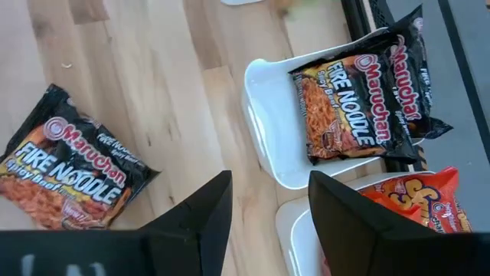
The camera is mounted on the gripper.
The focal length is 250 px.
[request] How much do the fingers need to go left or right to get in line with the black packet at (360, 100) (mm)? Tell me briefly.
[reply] Roughly 110 millimeters to the right.
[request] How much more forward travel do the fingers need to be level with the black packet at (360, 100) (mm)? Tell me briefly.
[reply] Roughly 176 millimeters.
